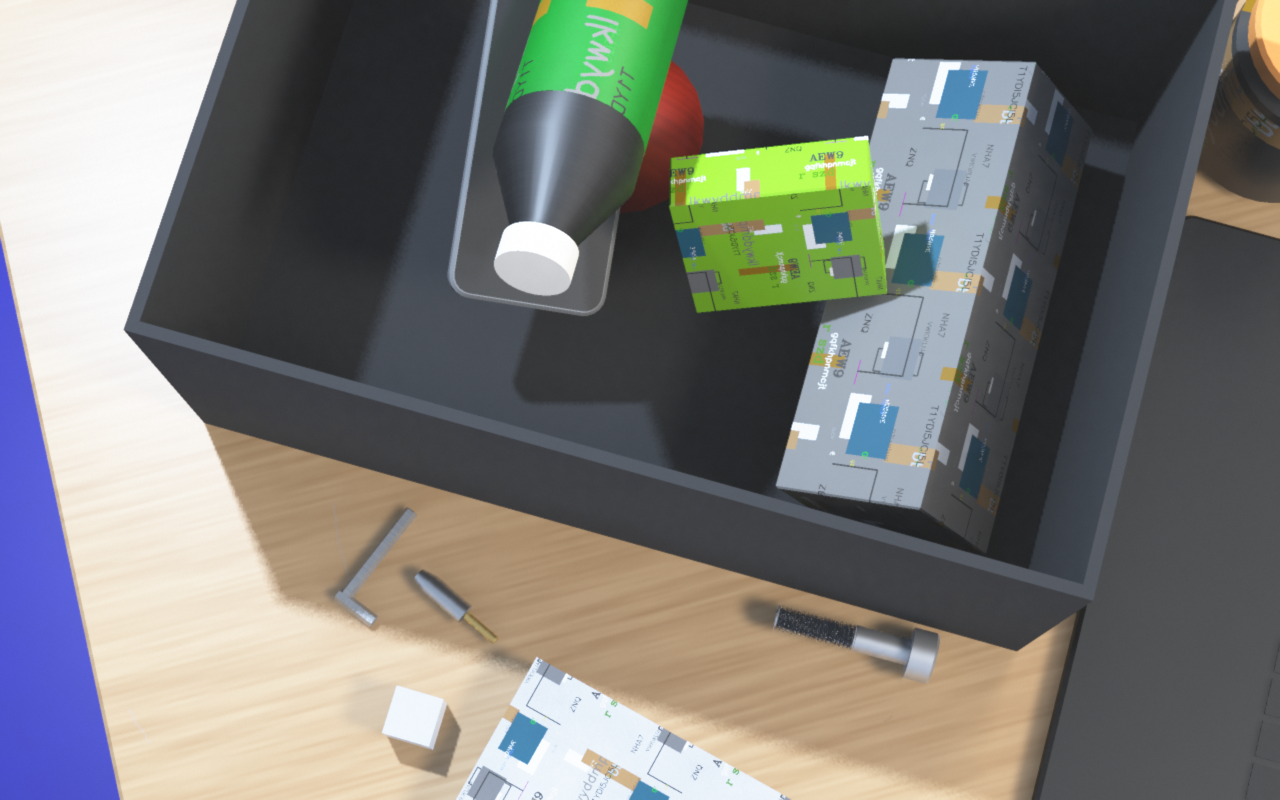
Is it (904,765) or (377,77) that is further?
(377,77)

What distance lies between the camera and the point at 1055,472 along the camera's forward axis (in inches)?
39.97

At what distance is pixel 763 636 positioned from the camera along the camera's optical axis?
1017mm

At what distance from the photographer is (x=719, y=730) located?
100.8cm

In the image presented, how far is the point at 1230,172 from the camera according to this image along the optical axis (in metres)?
1.040

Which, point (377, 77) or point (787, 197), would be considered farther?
point (377, 77)

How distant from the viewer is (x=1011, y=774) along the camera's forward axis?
100.4cm

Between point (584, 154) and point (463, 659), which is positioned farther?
point (463, 659)

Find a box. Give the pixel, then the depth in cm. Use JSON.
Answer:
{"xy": [948, 306], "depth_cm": 95.5}

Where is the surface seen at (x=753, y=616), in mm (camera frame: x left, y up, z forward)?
(-51, -97, 1019)

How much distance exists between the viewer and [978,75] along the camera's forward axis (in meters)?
0.986

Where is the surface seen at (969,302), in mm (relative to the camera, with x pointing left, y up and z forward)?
(-137, 41, 951)

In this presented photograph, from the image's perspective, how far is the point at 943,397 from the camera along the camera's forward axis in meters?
0.942

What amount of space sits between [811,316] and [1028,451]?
0.116 m

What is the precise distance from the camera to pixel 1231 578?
39.82 inches

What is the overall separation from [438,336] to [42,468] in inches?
30.45

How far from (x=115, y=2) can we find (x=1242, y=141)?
52.4 centimetres

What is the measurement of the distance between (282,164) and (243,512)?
0.158m

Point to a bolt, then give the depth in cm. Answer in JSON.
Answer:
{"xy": [869, 641], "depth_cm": 99.9}
